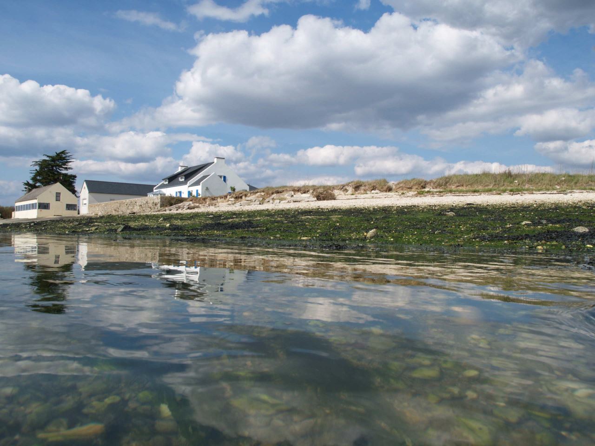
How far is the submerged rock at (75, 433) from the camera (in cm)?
213.1
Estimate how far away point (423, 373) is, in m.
2.846
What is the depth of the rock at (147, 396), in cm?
247.7
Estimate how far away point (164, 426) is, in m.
2.211
